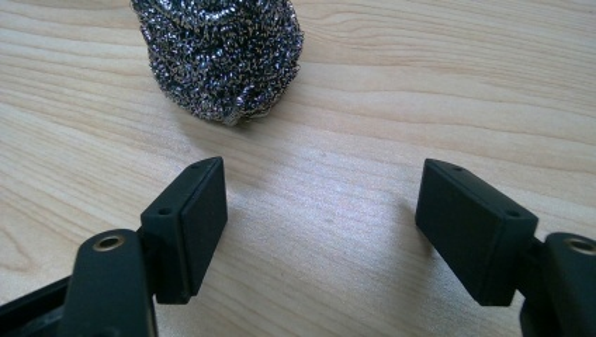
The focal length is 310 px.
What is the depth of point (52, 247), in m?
0.101
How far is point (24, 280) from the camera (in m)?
0.096
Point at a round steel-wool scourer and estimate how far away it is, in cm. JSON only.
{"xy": [224, 44], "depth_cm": 9.0}
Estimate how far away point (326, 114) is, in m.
0.128
